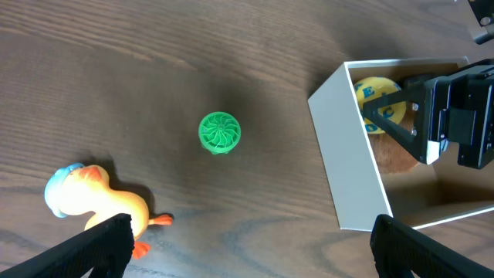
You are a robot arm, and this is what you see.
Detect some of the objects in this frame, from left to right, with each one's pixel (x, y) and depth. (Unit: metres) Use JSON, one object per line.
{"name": "orange duck toy", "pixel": [76, 189], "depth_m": 0.241}
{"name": "green round plastic object", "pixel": [218, 132], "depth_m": 0.301}
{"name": "white cardboard box", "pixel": [442, 191], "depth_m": 0.373}

